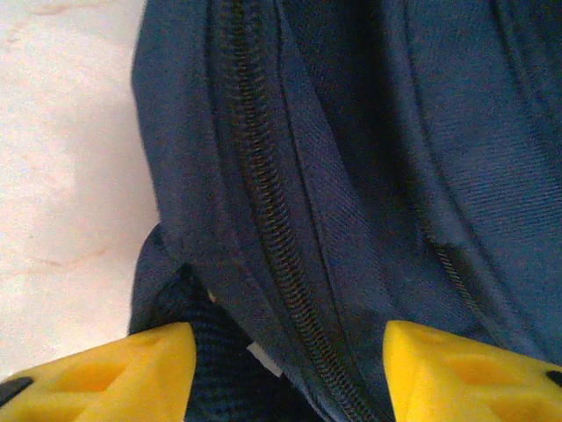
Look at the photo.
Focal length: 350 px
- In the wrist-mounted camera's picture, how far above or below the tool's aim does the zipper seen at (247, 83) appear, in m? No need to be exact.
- 0.06 m up relative to the gripper axis.
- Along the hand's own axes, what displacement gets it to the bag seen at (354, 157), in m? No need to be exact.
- It's 0.02 m right, 0.04 m up and 0.05 m forward.
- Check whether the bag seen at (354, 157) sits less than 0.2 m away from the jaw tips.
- yes
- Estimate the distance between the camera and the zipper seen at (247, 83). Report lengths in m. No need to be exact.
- I'd say 0.09 m.
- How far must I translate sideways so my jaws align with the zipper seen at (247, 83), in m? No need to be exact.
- About 0.01 m left.
